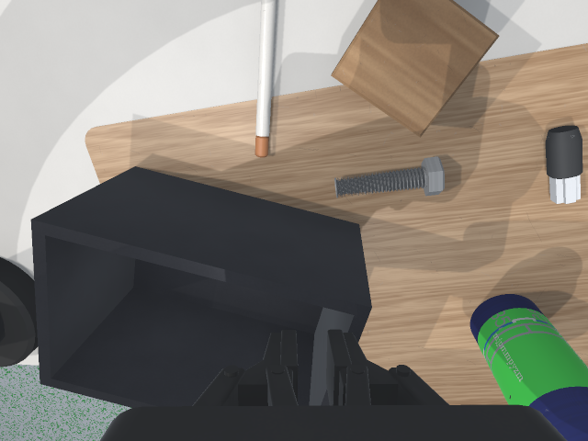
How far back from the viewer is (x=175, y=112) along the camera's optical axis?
0.214 metres

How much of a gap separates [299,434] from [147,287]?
0.692ft

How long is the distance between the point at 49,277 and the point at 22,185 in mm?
116

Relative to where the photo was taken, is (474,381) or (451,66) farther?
(474,381)

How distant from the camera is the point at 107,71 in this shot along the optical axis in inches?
8.24

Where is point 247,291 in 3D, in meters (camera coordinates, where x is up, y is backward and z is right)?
(-0.048, -0.252, -0.031)

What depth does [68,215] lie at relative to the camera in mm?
160

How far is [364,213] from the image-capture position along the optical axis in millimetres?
226

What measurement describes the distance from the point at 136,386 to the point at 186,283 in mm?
76

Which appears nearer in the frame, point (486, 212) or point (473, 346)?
point (486, 212)

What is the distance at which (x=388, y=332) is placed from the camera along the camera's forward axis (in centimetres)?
25.7

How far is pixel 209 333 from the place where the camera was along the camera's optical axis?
23.7cm

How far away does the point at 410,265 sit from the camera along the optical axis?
236mm

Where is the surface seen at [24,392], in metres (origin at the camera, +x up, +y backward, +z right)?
(-0.772, -1.677, -1.209)

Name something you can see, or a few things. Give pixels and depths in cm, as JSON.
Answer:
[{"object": "bolt", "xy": [398, 180], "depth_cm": 20.3}, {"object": "cube", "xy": [413, 58], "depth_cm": 14.9}, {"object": "bin", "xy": [178, 315], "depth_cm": 24.6}, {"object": "plug", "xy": [564, 163], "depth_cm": 19.0}, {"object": "pen", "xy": [265, 75], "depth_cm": 19.4}, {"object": "bottle", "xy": [533, 362], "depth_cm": 18.7}]

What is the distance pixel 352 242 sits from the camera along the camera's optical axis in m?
0.203

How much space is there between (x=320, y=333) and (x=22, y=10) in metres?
0.248

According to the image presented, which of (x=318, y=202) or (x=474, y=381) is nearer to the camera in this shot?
(x=318, y=202)
